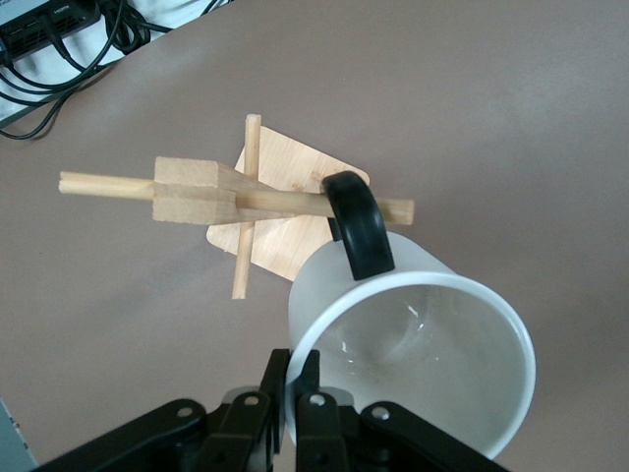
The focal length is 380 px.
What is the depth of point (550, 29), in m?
0.467
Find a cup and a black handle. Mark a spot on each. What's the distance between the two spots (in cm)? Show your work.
Cup: pixel (422, 355), depth ≈ 21.3 cm
Black handle: pixel (358, 228), depth ≈ 13.7 cm
Offset across the image ≈ 8.2 cm
Depth offset = 21.3 - 13.7 = 7.6 cm
Total distance = √(offset across the image² + depth offset²) = √(8.2² + 7.6²) = 11.2 cm
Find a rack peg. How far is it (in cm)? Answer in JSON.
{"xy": [394, 208], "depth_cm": 22.3}
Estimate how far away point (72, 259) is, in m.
0.502
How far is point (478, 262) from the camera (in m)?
0.481
